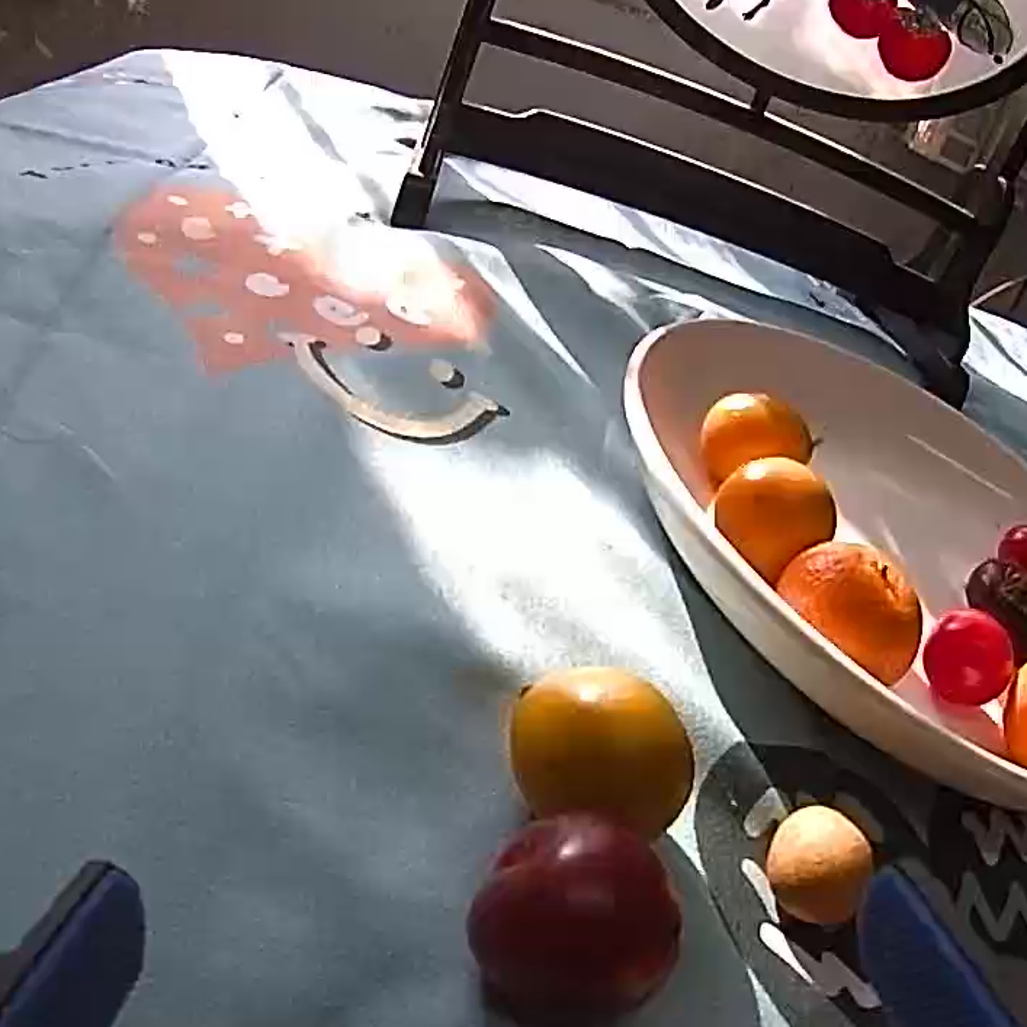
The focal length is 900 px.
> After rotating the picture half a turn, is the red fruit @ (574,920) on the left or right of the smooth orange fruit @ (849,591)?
Right
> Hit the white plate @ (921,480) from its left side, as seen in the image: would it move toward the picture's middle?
No
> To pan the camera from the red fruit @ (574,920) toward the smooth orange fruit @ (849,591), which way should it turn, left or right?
Right
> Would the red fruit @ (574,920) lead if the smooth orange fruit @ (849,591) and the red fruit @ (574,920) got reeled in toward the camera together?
Yes
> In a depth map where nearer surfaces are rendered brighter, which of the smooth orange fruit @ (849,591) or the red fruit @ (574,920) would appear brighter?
The red fruit
